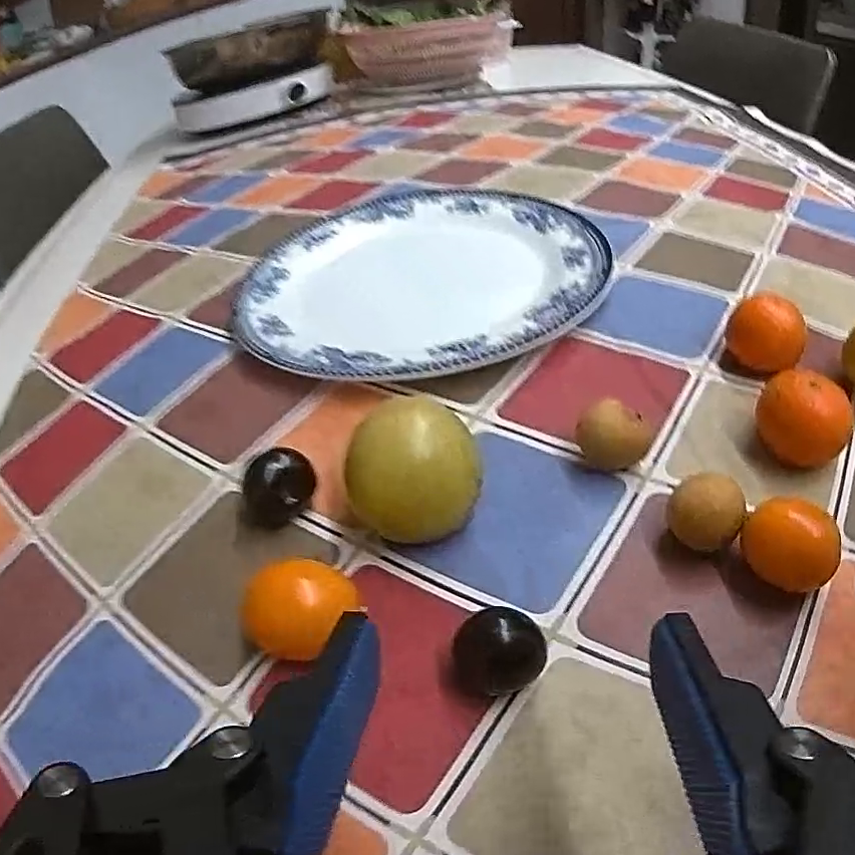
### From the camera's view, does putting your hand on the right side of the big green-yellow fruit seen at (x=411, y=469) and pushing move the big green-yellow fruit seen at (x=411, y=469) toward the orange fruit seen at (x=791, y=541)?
No.

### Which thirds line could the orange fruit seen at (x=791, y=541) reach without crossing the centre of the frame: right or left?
Right.

